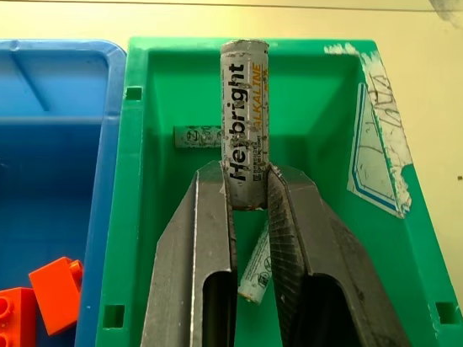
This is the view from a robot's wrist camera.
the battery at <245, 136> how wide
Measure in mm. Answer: 13
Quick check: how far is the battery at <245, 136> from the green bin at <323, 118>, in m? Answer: 0.118
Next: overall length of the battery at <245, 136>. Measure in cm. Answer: 4.8
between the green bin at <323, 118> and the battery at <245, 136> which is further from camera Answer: green bin
